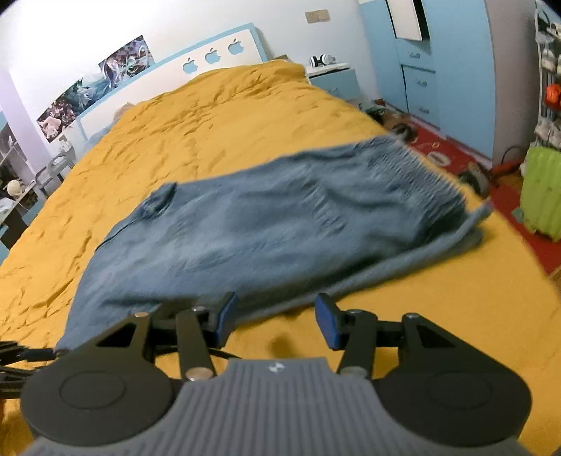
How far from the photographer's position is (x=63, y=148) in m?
1.673

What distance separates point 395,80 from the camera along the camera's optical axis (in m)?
1.508

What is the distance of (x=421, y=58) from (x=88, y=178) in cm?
193.0

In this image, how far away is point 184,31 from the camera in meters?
1.357

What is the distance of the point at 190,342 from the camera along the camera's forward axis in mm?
73

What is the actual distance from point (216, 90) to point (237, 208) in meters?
1.149

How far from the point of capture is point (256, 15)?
135.9 cm

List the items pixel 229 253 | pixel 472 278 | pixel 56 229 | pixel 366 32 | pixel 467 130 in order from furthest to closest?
1. pixel 366 32
2. pixel 467 130
3. pixel 56 229
4. pixel 229 253
5. pixel 472 278

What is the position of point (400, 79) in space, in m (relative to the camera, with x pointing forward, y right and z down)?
(1.439, 0.844, -1.088)

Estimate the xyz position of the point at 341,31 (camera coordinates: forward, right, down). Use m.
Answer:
(1.485, 0.475, -1.548)

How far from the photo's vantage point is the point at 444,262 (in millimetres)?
198

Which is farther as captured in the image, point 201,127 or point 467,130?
point 467,130

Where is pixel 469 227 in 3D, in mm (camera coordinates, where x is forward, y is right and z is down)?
(191, 171, -9)

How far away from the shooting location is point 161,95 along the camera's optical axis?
1337 mm

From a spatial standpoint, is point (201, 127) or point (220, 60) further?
point (220, 60)

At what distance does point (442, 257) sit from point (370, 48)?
2.101 metres

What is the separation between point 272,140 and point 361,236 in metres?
0.369

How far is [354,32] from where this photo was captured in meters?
1.495

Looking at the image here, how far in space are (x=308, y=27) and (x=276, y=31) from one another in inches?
9.37

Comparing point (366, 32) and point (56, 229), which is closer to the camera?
point (56, 229)

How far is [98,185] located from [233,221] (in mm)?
1011

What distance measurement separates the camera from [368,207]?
233mm

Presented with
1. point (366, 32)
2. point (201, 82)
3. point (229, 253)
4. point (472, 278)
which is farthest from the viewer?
point (366, 32)
